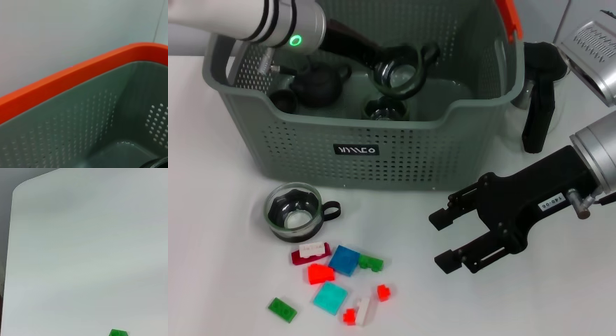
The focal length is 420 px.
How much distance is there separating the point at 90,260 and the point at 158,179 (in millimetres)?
170

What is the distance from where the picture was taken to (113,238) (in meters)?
0.54

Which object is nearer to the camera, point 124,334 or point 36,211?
point 124,334

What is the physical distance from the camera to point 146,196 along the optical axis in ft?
1.93

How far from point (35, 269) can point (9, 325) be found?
9.2 cm

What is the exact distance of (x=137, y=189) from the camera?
60.7 cm

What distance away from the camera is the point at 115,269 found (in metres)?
0.50

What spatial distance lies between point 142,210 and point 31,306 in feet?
0.64

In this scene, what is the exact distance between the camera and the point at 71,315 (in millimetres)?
465

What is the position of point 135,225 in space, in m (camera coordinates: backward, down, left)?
(-0.550, -0.034, -0.065)

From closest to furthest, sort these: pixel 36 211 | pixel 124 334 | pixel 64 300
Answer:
1. pixel 124 334
2. pixel 64 300
3. pixel 36 211

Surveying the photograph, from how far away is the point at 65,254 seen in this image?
55.1 centimetres

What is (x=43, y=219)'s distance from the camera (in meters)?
0.63

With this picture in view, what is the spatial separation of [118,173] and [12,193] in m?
0.23

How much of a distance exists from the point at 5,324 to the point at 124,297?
0.463 ft

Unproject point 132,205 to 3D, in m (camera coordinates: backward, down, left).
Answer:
(-0.584, -0.063, -0.064)

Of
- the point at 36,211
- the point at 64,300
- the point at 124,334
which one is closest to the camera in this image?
the point at 124,334

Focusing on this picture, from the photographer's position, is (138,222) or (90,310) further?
(138,222)

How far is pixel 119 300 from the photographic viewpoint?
0.46 meters

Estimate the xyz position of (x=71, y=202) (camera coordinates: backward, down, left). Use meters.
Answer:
(-0.641, -0.075, 0.018)

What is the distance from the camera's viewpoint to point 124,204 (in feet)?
1.94

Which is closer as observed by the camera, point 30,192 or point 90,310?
point 90,310

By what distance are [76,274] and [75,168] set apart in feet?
0.87
